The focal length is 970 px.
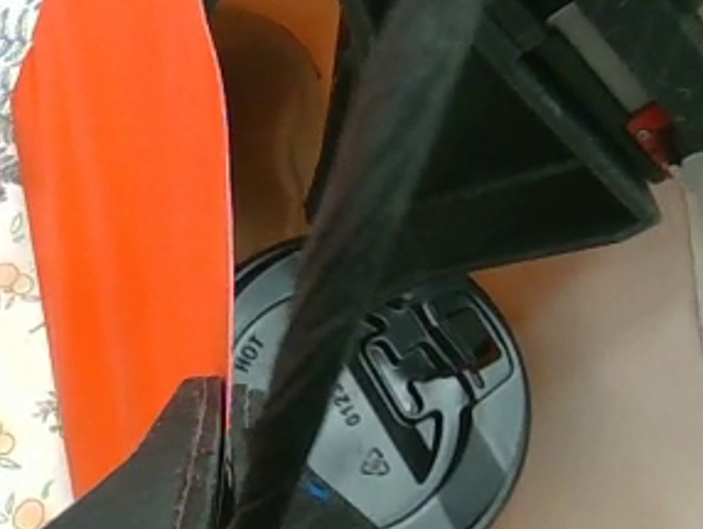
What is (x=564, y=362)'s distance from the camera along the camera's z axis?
0.832 feet

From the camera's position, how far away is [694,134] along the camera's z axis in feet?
0.57

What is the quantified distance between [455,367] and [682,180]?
0.07 metres

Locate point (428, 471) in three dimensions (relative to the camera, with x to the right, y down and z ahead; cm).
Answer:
(1.8, 4.9, 23.3)

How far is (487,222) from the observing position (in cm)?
20.8

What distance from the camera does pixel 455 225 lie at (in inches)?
8.24

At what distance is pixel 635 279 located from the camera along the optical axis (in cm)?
23.8

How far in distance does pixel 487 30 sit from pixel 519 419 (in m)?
0.12

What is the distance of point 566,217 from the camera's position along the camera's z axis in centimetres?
20.1

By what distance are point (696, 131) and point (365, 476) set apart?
4.22 inches

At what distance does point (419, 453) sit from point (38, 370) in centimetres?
19.4

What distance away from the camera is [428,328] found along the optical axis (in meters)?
0.24

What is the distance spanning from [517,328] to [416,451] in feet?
0.16

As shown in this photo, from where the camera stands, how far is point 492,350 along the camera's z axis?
243mm

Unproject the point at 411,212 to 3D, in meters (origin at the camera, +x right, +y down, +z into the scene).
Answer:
(0.012, -0.011, 0.209)

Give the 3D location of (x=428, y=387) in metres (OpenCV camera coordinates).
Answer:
(0.018, 0.030, 0.237)

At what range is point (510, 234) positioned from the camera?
21.0cm
